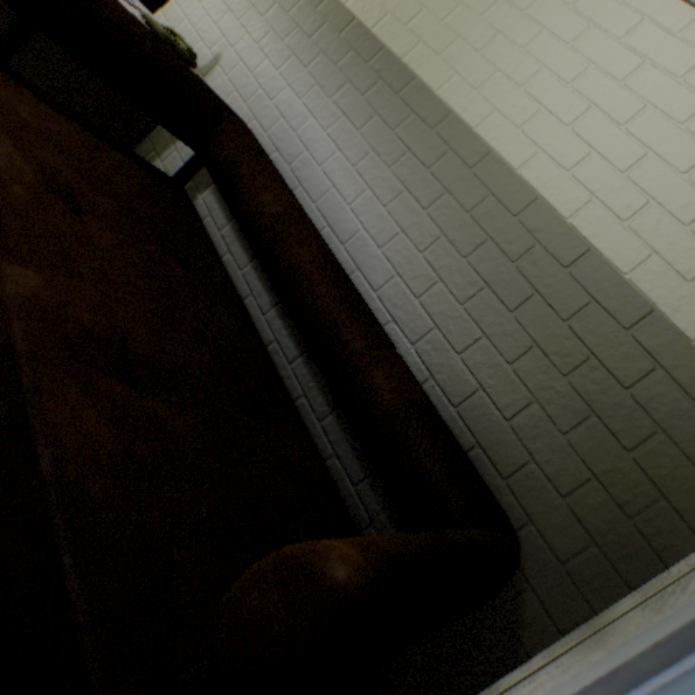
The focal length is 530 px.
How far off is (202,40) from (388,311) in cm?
196

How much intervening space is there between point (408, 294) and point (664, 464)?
89 cm

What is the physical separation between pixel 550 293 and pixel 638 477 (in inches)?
21.8

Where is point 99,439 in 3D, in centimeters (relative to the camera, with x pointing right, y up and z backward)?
(-46, -17, -105)

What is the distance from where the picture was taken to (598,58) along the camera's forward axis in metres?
1.60

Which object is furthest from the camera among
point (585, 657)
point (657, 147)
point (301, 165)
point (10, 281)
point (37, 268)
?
point (301, 165)

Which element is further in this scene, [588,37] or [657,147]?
[588,37]

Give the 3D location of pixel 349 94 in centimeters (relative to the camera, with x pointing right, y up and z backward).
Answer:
(2, 101, -212)

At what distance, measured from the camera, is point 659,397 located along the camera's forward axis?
4.11 ft

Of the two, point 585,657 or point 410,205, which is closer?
point 585,657

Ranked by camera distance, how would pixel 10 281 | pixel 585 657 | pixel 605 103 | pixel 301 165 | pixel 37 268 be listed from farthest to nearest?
pixel 301 165
pixel 605 103
pixel 37 268
pixel 10 281
pixel 585 657

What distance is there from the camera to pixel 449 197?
174cm

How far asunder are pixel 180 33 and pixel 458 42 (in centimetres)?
169

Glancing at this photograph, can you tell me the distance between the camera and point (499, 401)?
4.81 feet

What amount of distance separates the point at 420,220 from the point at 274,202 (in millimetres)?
554

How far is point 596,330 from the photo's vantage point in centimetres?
138

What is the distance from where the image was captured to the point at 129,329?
1.40 meters

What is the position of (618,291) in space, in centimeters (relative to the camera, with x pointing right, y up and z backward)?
(75, 15, -138)

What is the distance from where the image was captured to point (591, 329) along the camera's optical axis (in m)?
1.39

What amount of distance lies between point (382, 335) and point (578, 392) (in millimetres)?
607

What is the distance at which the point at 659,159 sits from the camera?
1412mm

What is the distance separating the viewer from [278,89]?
2.36 metres

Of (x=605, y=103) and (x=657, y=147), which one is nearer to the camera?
(x=657, y=147)
